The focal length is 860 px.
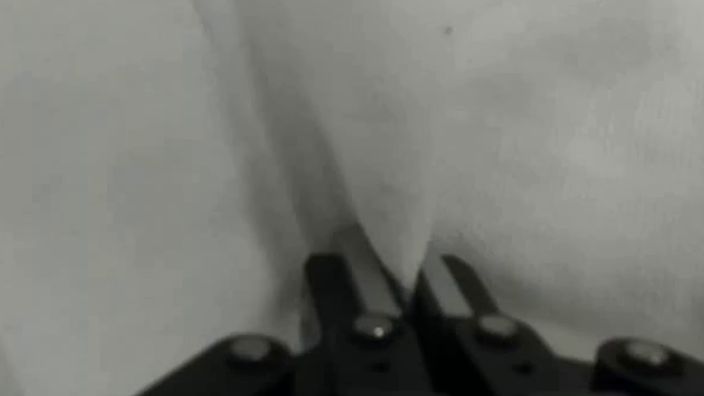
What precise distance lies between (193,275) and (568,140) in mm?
79

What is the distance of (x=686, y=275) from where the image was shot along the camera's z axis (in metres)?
0.180

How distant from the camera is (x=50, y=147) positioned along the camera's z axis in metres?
0.164

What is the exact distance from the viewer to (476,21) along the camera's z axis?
17.1 cm

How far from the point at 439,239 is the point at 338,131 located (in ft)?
0.097

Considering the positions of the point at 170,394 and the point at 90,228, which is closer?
the point at 170,394

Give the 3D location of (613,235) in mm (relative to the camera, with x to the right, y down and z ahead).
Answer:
(50, 7, 178)

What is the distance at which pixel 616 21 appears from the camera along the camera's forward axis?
6.87 inches

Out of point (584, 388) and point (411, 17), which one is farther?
point (411, 17)

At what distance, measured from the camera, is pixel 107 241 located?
6.72 inches

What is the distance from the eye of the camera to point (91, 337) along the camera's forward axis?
0.172m

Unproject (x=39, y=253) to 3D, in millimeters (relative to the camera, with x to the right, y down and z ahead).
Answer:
(-63, 11, 167)

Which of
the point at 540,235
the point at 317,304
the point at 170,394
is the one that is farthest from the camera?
the point at 540,235

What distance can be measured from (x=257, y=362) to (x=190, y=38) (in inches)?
3.00

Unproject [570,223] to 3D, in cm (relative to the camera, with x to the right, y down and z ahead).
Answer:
(4.2, 0.5, 17.7)

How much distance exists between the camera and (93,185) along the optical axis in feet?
0.550

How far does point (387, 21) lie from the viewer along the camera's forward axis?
0.165m

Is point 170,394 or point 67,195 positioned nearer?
point 170,394

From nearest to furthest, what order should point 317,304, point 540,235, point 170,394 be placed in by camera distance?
point 170,394 < point 317,304 < point 540,235

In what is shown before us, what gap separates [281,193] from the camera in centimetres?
17.5

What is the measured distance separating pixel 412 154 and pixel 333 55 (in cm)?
2.5

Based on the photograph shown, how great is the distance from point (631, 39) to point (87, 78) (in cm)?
10.5

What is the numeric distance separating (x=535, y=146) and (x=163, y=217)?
0.246ft
